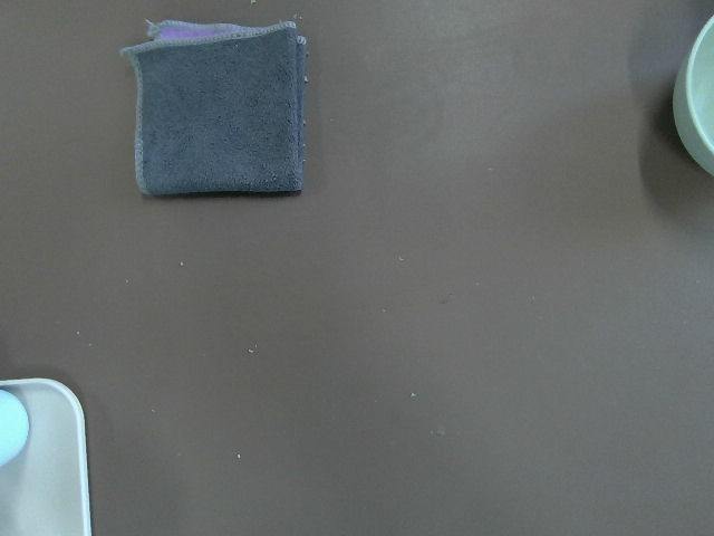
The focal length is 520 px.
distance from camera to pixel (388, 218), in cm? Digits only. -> 38.0
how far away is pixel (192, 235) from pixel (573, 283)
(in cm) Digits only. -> 28.2
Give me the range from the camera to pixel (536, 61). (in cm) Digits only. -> 37.8
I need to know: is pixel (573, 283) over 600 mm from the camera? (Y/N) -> N
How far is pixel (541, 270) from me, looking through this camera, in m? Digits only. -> 0.370
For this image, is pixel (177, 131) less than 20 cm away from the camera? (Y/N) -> N
